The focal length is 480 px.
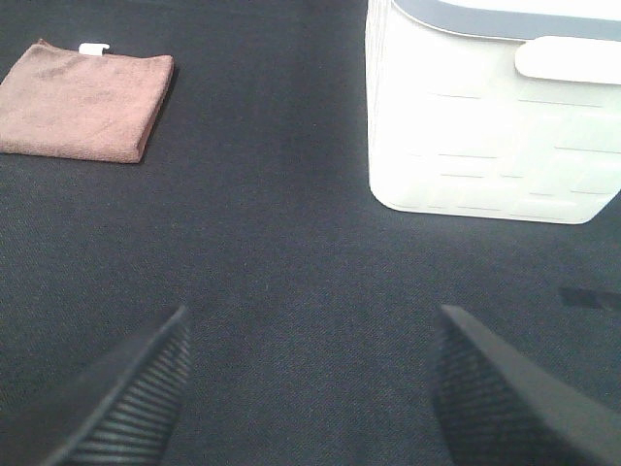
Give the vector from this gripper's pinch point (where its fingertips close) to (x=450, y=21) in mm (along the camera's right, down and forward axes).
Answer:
(85, -149, 176)

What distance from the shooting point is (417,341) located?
381 mm

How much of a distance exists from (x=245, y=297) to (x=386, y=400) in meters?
0.135

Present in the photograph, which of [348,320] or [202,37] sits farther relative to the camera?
[202,37]

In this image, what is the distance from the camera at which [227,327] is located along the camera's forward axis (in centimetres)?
38.0

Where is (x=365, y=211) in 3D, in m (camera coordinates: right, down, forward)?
(0.052, -0.005, 0.461)

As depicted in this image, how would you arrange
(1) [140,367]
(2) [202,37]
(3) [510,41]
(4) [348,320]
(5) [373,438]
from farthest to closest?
(2) [202,37]
(4) [348,320]
(5) [373,438]
(3) [510,41]
(1) [140,367]

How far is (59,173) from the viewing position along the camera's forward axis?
0.471 meters

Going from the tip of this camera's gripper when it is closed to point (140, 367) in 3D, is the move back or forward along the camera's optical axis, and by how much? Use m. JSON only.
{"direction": "back", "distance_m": 0.033}

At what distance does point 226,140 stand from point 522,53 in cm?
30.3

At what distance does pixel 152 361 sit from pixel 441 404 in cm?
6.5

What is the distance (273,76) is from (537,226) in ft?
1.110

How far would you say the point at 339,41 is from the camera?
2.100 feet

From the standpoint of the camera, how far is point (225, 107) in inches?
21.50

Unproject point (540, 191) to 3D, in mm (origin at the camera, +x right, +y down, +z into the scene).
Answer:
(198, -21, 420)

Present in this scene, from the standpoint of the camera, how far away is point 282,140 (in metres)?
0.518

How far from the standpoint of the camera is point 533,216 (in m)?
0.449

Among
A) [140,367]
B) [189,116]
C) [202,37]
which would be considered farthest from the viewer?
[202,37]

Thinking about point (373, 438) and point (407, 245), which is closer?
point (373, 438)

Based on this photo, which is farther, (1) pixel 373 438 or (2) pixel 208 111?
(2) pixel 208 111

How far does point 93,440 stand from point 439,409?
0.252 ft

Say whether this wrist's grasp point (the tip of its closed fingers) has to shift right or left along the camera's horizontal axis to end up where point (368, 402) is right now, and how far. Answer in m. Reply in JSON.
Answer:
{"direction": "right", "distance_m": 0.041}

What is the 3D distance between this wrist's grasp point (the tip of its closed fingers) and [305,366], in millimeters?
256

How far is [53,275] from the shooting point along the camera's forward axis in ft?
1.317

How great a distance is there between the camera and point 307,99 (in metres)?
0.562

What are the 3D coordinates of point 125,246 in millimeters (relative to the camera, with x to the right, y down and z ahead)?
(-160, 26, 423)

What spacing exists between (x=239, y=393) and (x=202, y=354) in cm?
4.1
